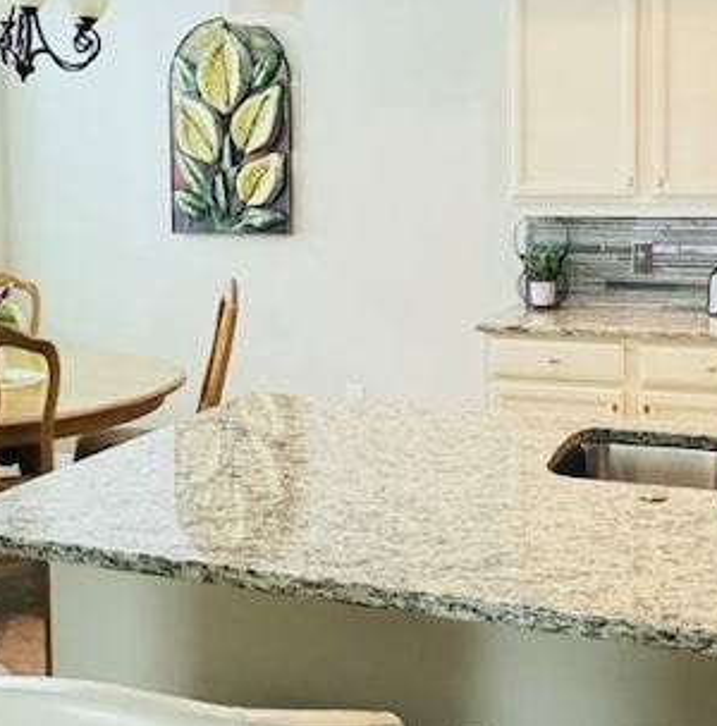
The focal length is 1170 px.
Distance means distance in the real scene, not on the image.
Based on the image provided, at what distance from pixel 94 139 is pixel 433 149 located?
5.87 ft

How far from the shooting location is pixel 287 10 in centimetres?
232

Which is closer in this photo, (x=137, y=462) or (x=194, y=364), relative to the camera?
(x=137, y=462)

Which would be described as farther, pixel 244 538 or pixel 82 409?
pixel 82 409

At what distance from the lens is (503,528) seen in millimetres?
1664

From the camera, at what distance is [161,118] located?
5.58 m

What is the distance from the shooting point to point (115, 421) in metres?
3.74

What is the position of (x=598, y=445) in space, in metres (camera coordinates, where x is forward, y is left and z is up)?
(2.28, -0.47, -0.16)

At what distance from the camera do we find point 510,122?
4.31 meters

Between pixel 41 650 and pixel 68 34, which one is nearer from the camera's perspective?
pixel 41 650

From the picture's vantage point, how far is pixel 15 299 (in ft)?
17.2

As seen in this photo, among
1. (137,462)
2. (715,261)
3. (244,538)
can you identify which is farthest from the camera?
(715,261)

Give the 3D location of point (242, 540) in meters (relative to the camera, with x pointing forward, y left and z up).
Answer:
(1.61, 0.16, -0.25)

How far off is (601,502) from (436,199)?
3.35m

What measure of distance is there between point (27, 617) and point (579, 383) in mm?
2020

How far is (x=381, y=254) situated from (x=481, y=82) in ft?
2.82

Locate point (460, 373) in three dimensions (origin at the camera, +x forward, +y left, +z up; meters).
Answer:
(5.03, -0.44, -0.05)

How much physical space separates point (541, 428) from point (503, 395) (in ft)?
6.03

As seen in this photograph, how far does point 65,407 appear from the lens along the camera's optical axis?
11.9ft

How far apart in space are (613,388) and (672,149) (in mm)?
878

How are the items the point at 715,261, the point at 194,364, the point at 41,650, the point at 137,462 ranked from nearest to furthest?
the point at 137,462 < the point at 41,650 < the point at 715,261 < the point at 194,364

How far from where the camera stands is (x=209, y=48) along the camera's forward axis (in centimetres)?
540

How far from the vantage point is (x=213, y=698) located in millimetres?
1882
